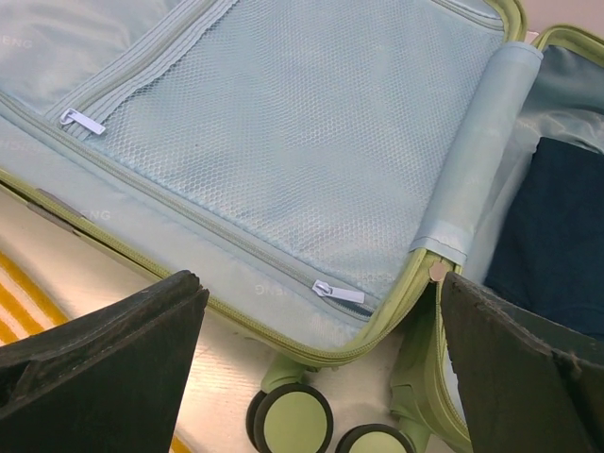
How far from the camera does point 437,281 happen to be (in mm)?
264

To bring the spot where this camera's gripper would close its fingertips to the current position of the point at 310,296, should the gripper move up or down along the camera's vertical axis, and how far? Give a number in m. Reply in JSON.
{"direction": "down", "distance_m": 0.027}

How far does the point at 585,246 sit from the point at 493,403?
370 mm

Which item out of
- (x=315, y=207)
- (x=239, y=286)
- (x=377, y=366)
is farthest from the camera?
(x=377, y=366)

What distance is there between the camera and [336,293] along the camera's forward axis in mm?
266

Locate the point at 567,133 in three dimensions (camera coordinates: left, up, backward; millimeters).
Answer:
(-316, 111, -461)

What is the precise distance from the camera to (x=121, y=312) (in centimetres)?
10.4

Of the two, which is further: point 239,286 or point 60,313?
point 60,313

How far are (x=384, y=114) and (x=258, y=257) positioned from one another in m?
0.170

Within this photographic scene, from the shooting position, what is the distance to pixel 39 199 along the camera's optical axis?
239 millimetres

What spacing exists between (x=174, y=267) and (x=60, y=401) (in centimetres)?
17.5

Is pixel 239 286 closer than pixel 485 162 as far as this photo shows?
Yes

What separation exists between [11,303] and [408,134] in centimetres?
32.7

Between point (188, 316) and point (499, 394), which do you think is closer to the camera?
point (499, 394)

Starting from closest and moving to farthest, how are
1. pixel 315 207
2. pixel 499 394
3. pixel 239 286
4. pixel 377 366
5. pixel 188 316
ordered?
pixel 499 394 < pixel 188 316 < pixel 239 286 < pixel 315 207 < pixel 377 366

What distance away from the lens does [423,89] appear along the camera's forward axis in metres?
0.360

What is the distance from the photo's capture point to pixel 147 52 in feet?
1.123

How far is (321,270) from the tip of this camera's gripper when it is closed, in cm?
12.7

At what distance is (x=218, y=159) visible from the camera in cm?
30.9

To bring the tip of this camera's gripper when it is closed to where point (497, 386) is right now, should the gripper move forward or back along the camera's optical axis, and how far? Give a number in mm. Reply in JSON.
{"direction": "back", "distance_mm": 58}

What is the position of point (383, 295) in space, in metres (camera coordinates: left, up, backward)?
(-0.055, -0.046, -0.270)

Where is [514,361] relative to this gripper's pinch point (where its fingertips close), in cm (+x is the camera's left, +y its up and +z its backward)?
(-3.9, -1.0, 6.6)

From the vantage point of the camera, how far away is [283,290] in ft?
0.859

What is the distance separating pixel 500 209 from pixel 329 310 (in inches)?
10.44

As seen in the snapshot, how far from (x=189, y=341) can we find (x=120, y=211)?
15.5 centimetres

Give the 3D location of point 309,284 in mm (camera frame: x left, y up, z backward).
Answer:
(-5, -38, -267)

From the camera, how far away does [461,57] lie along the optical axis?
1.239 ft
